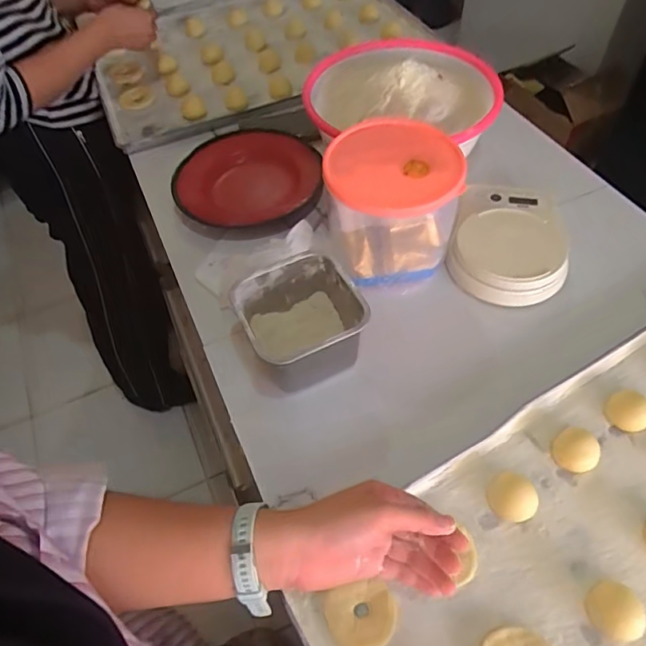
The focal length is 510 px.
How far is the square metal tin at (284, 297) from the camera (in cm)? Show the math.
Opposite edges: (245, 332), (354, 283)
Real size: about 12.6 cm
Size in the image = sqrt((354 - 245)^2 + (332 - 283)^2) = 120 px
Distance = focal length * real size / size in the image = 510 * 12.6 / 120 = 53.5 cm
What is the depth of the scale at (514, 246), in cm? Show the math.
Opposite edges: (447, 248), (568, 248)
Real size: about 14.9 cm
Size in the image = 568 - 447 = 121 px
Distance = focal length * real size / size in the image = 510 * 14.9 / 121 = 62.8 cm
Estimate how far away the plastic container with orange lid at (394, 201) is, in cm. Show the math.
Opposite edges: (391, 117), (391, 281)
Real size: about 19.1 cm
Size in the image = 281 - 117 = 164 px
Distance = focal length * real size / size in the image = 510 * 19.1 / 164 = 59.4 cm
